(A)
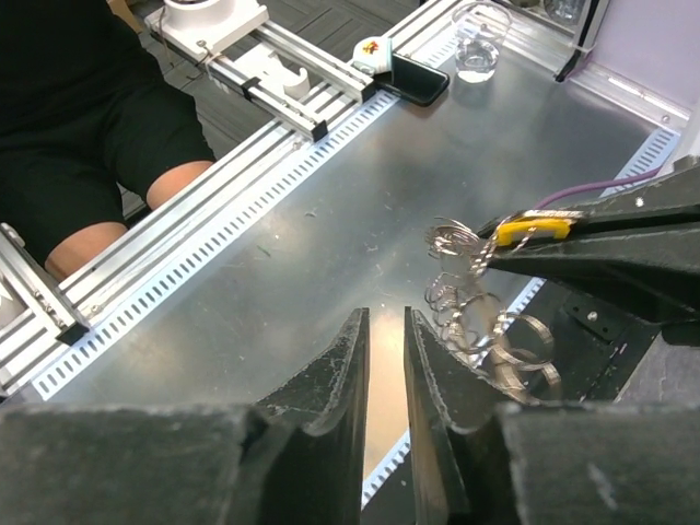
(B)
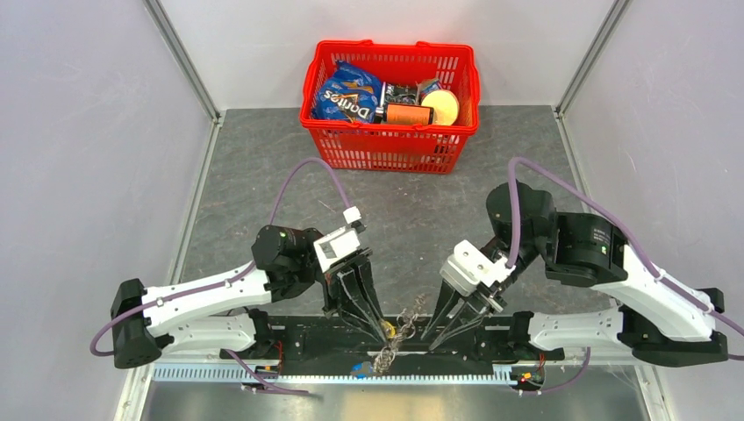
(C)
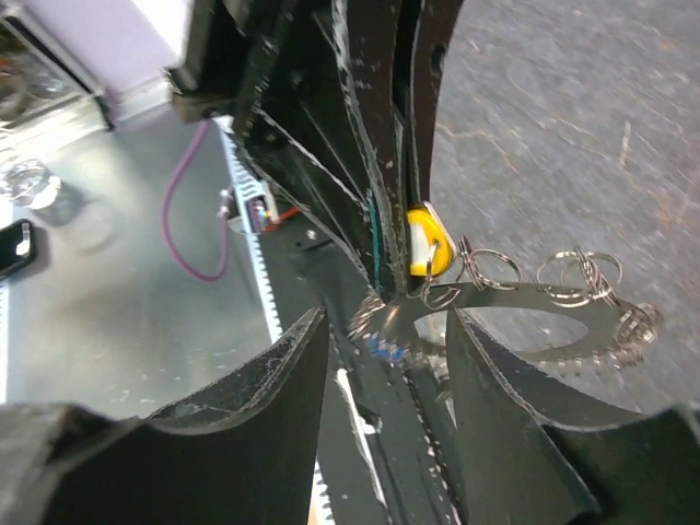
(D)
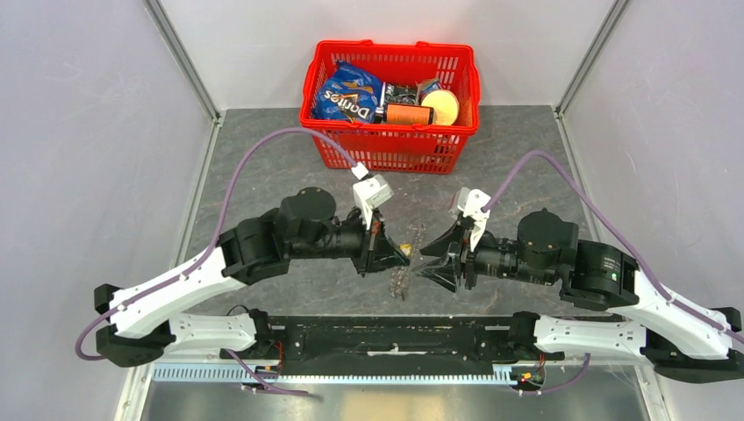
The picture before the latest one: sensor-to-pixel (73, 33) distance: 699 millimetres.
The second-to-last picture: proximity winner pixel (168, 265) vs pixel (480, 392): Pixel (480, 392).
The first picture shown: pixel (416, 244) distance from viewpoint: 622 millimetres.
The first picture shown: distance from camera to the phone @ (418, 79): 751 millimetres.
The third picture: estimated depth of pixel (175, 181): 688 millimetres.
